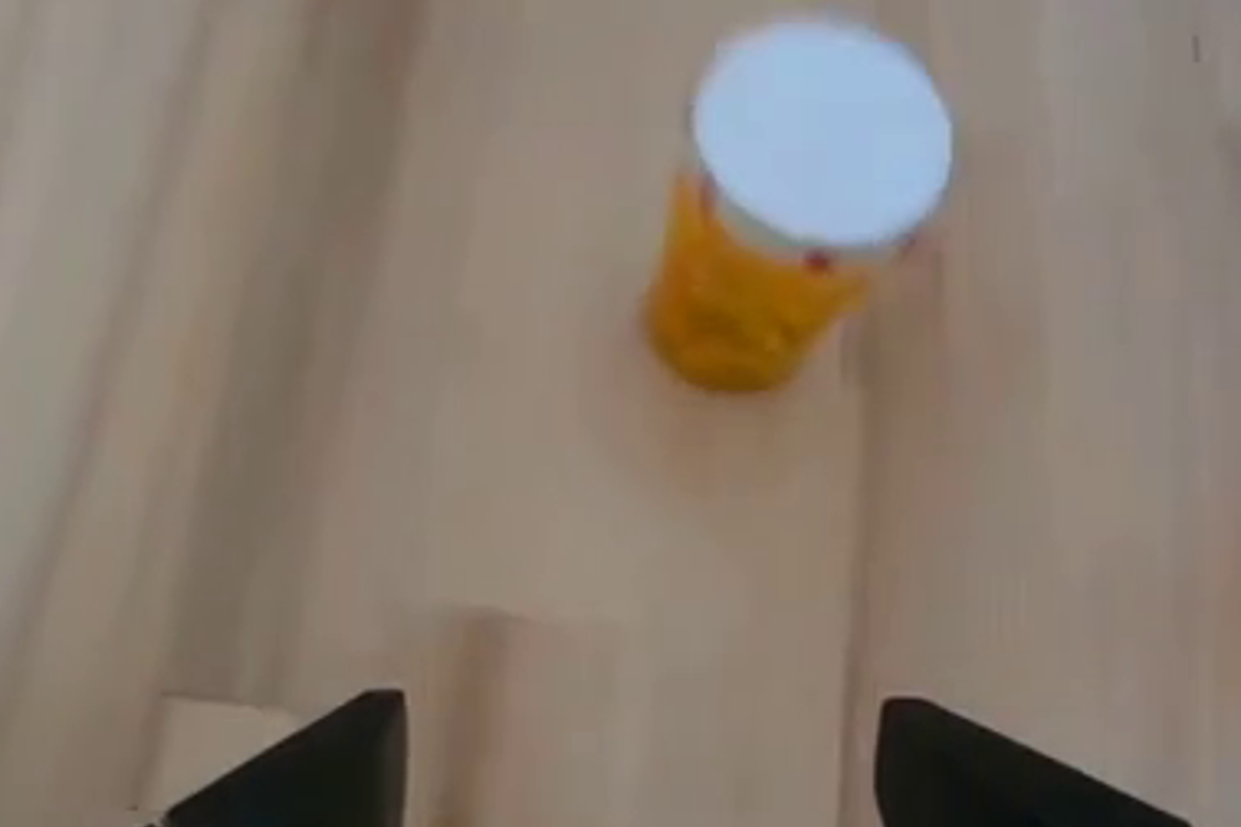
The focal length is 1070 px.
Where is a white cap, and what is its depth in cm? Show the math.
Pixel: (815, 119)
Edge pixels: (694, 132), (950, 132)
Apparent size = 950 − 694 = 256 px
True size ≈ 4.5 cm
Depth = focal length × true size / apparent size = 1070 × 4.5 / 256 = 18.8 cm
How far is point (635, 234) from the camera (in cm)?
24.8
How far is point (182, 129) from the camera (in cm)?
24.2
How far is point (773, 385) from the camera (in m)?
0.237
